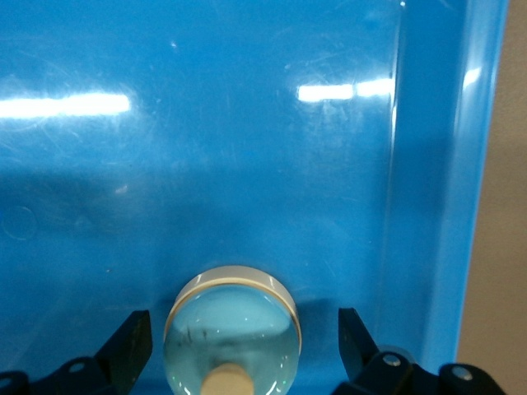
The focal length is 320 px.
> gap between jaw tips and the bell at 232,337? Roughly is fine.
about 4 cm
